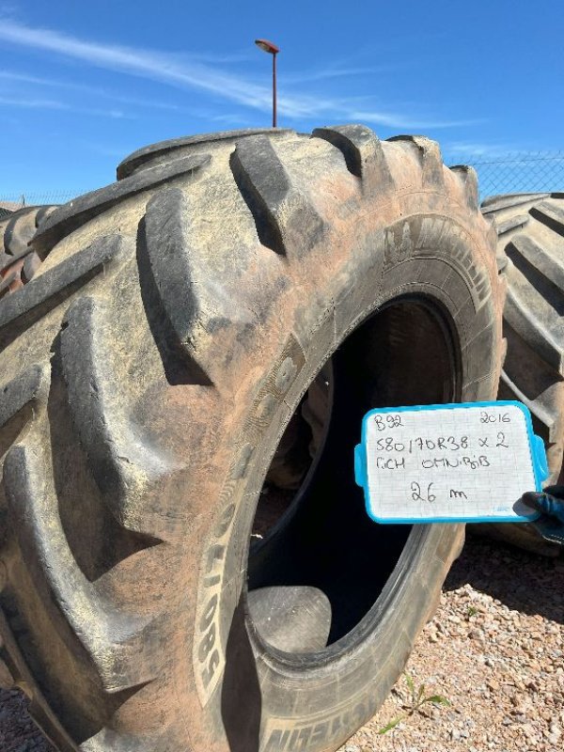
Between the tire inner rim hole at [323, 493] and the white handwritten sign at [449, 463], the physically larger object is the tire inner rim hole.
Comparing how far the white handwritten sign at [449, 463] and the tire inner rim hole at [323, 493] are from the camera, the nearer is the white handwritten sign.
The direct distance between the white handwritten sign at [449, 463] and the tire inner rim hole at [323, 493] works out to 0.99 meters.
